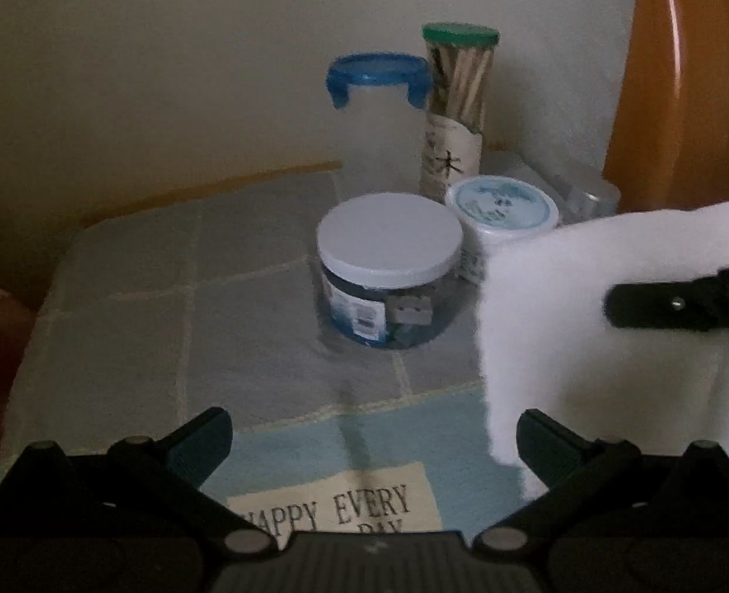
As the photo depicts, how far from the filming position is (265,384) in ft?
0.933

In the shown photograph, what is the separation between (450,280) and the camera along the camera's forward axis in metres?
0.286

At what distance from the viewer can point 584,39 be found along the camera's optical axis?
0.458 metres

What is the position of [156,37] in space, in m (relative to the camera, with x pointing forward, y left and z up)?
(0.362, 0.221, 0.274)

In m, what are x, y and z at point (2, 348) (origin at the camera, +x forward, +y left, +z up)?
(0.370, 0.419, -0.056)

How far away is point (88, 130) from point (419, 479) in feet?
1.599

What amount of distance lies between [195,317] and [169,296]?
42mm

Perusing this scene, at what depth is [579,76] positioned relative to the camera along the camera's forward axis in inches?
19.48

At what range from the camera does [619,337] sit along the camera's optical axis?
0.509ft

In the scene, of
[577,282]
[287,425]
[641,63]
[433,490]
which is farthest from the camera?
[641,63]

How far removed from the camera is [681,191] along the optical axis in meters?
0.392

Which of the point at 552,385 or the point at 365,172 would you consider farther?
the point at 365,172

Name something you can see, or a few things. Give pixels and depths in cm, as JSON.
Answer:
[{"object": "printed lid", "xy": [504, 207], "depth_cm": 33.3}, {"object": "white lid", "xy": [389, 257], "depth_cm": 27.0}, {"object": "blue clip lid", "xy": [377, 81], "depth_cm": 26.6}, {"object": "checked cloth", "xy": [146, 324], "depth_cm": 32.8}]

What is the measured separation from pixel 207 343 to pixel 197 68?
301 mm

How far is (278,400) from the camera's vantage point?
273mm

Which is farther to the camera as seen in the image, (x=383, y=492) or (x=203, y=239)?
(x=203, y=239)

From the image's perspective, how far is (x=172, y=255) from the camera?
394mm

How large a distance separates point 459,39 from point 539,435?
308 mm
